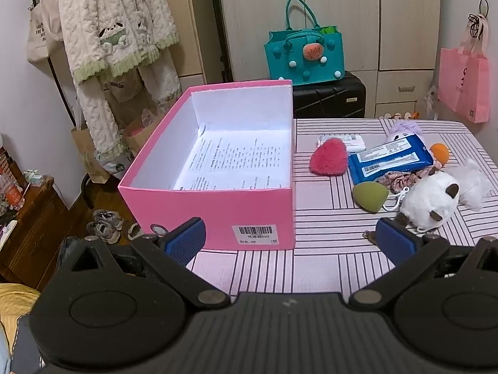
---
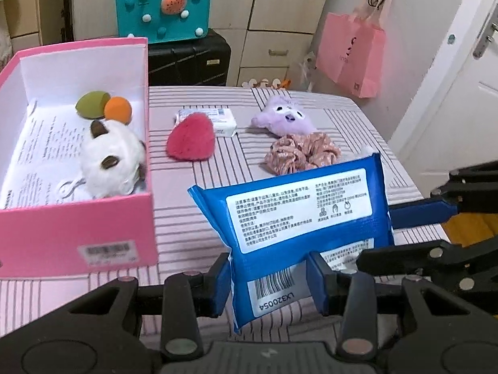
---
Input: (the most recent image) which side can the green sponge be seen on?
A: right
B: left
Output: B: left
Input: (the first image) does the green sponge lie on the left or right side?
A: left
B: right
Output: B: right
